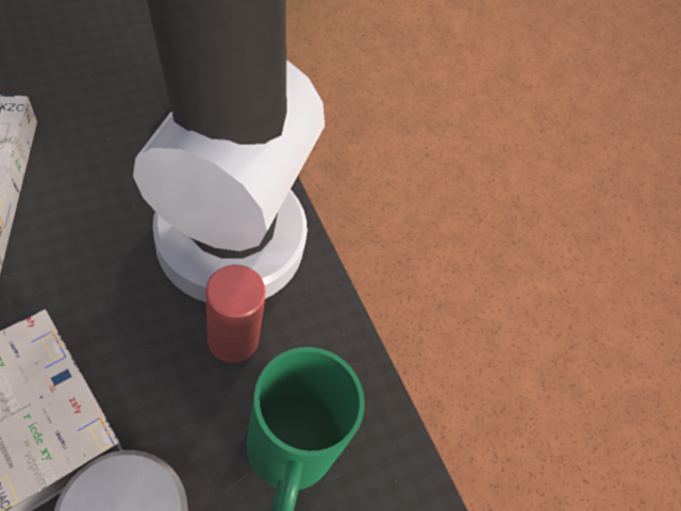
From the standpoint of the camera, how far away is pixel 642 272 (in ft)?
5.946

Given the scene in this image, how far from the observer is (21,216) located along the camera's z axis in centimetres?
51.5

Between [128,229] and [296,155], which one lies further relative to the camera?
[128,229]

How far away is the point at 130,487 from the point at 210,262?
0.179 meters

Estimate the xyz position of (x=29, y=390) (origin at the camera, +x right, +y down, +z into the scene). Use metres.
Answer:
(-0.220, 0.095, 0.411)

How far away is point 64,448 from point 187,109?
0.242 m

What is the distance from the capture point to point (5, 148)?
0.509 meters

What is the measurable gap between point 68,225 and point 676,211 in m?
1.966

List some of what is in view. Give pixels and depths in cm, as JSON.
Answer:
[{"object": "cylinder", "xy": [234, 312], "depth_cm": 40.8}]

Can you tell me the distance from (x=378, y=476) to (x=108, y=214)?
325mm

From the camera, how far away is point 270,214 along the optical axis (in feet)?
1.310

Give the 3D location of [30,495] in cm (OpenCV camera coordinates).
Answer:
(-20.1, 15.5, 37.8)

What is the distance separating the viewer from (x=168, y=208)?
42.3 centimetres

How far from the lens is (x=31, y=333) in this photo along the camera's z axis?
1.416 feet

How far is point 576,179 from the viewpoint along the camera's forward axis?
1.965m

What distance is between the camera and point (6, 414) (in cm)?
40.0
